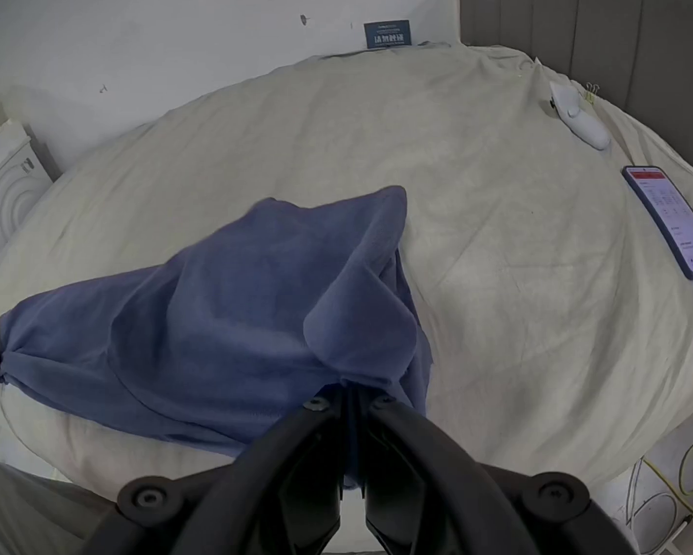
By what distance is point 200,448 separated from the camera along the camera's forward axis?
155mm

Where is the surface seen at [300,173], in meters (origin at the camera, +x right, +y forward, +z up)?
(-0.051, 0.288, 0.113)

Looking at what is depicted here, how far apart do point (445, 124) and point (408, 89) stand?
15.0cm

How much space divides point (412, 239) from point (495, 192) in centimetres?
9.8

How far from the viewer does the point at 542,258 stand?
175 millimetres

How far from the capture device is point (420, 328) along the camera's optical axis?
0.167 m

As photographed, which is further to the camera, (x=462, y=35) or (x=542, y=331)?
(x=462, y=35)

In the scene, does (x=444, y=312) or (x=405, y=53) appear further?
(x=405, y=53)

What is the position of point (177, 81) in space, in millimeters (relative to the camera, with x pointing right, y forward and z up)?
(-724, 833, 813)

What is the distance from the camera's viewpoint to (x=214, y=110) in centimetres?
56.2

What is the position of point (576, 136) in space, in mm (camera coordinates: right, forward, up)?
(311, 255, 187)

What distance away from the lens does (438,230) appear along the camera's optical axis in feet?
0.685

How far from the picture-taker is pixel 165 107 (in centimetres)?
90.8

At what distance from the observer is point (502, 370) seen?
0.142m

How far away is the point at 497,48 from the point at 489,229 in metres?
0.673

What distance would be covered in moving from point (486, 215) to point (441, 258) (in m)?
0.063

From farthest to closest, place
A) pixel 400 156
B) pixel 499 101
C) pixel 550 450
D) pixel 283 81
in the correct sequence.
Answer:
pixel 283 81 → pixel 499 101 → pixel 400 156 → pixel 550 450

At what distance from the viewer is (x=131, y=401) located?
0.165m

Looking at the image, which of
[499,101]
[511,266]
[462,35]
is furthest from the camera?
[462,35]

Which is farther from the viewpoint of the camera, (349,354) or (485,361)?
(485,361)

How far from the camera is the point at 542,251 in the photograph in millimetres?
179

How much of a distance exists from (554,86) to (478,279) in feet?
1.156

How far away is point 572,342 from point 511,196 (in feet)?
0.458
